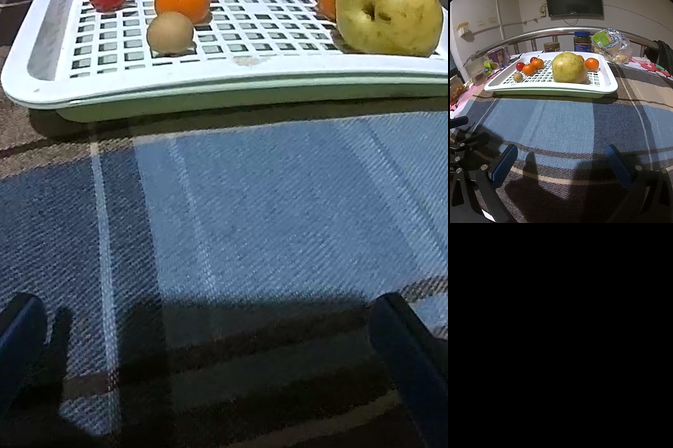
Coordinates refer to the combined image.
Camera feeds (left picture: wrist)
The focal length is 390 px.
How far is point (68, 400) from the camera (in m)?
0.106
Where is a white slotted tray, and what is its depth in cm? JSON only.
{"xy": [48, 53], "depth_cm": 20.7}
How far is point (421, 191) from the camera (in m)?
0.172
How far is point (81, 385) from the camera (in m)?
0.110
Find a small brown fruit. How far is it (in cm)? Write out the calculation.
Location: (170, 31)
Opposite edges: (146, 34), (193, 34)
Apparent size = 193 - 146 = 47 px
Real size: about 2.6 cm
Distance from the camera = focal length * real size / apparent size = 390 * 2.6 / 47 = 21.6 cm
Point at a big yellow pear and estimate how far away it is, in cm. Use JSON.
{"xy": [390, 8], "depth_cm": 17.8}
